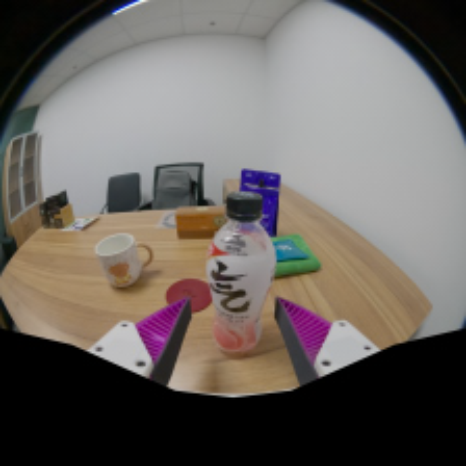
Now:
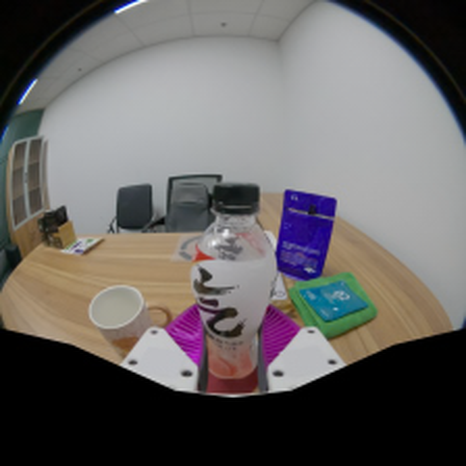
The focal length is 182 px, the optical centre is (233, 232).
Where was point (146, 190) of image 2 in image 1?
[134, 178]
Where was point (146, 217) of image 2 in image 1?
[134, 203]
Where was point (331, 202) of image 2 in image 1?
[276, 177]
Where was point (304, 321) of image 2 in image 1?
hidden
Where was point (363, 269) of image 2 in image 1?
[316, 236]
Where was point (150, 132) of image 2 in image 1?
[139, 124]
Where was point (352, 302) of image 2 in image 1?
[293, 252]
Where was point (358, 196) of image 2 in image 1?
[324, 180]
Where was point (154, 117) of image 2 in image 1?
[143, 111]
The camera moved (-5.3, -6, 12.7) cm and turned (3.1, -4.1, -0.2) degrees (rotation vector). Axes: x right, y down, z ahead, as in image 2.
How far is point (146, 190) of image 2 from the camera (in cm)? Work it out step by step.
Same point in image 1: (134, 178)
Lens distortion: too large to triangulate
Depth ≈ 140.3 cm
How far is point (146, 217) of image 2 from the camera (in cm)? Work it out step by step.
Same point in image 1: (134, 203)
Lens distortion: too large to triangulate
Depth ≈ 142.5 cm
